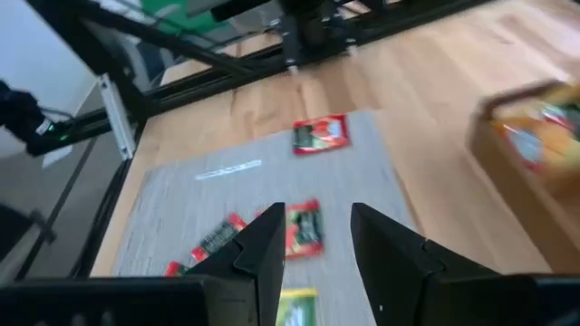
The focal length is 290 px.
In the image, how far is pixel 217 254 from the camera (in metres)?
0.07

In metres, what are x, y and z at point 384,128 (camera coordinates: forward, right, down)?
(0.379, 0.118, -0.046)

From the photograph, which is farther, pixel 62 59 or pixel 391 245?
pixel 62 59

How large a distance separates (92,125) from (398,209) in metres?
0.62

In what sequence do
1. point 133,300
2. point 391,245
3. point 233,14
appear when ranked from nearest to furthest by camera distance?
point 133,300 → point 391,245 → point 233,14

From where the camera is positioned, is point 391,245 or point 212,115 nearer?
point 391,245

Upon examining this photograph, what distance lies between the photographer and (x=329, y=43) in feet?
1.68

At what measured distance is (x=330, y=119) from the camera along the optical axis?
41.7 centimetres

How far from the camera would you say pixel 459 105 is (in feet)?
1.20

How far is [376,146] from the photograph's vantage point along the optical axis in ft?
1.19

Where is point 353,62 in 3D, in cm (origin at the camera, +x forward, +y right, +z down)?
(49.7, 10.3, -17.3)

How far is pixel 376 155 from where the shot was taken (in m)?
0.35

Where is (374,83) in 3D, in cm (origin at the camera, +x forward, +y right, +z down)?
(44.3, 12.3, -12.2)

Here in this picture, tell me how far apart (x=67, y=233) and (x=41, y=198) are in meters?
0.60

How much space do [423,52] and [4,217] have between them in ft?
8.09

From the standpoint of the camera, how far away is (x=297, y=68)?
533mm

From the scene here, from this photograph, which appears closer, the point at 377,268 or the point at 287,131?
the point at 377,268

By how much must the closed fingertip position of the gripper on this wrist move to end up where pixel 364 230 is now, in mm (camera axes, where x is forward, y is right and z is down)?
(-21, 11, 2)

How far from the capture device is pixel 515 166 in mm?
246

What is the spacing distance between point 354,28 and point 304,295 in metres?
0.45

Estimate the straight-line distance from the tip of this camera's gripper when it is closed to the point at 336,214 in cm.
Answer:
21.6

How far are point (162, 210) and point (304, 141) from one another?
0.22 m

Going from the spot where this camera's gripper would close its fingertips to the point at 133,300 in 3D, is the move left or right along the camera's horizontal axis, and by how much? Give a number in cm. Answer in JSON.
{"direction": "left", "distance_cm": 3.0}

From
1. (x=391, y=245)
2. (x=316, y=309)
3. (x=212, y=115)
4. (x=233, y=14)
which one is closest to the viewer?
(x=391, y=245)

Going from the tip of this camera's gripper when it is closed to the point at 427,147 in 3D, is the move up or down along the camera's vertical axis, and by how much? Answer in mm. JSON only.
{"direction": "up", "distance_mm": 38}

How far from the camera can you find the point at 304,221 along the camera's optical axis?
1.060 ft

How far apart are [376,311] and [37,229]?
2.53m
